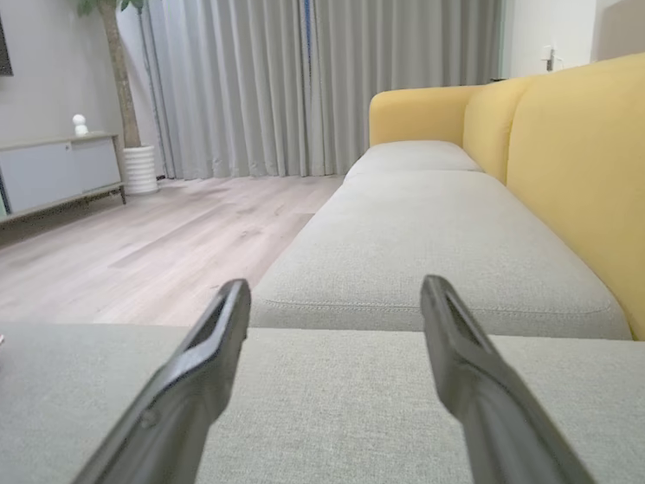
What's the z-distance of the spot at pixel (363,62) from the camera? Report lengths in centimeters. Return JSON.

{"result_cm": 344.5}

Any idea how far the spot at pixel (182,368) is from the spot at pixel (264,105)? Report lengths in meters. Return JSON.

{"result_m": 3.840}

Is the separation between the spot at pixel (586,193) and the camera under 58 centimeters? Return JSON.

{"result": false}

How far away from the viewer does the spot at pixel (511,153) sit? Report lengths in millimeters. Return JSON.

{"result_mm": 1467}

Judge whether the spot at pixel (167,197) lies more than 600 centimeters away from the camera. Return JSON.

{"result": false}

